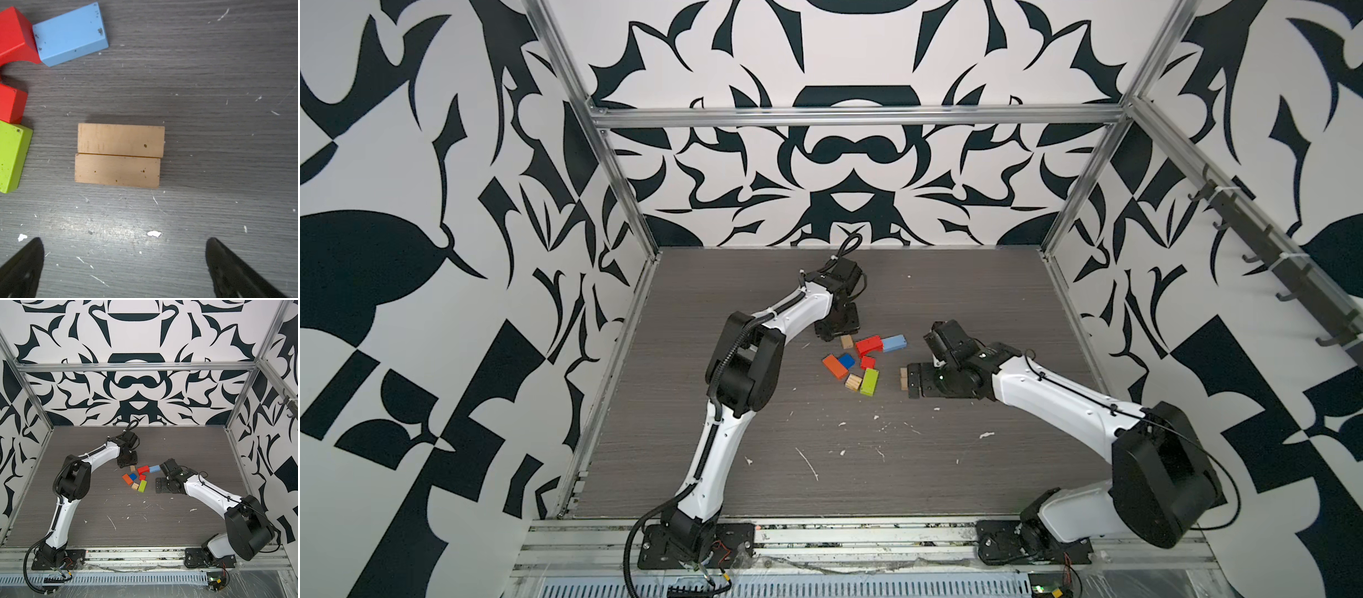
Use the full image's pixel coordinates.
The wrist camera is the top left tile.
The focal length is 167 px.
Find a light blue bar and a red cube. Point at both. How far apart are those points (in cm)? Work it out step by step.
Light blue bar: at (70, 33), depth ≈ 14.1 cm
Red cube: at (3, 100), depth ≈ 15.4 cm
Gap across the image ≈ 8.3 cm
Depth gap = 15.4 − 14.1 = 1.3 cm
Distance = √(gap across the image² + depth gap²) = √(8.3² + 1.3²) = 8.4 cm
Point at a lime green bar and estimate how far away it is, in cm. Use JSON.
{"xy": [6, 154], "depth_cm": 15.8}
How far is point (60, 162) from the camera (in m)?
0.167
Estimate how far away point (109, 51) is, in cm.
15.2
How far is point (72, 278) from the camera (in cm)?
17.4
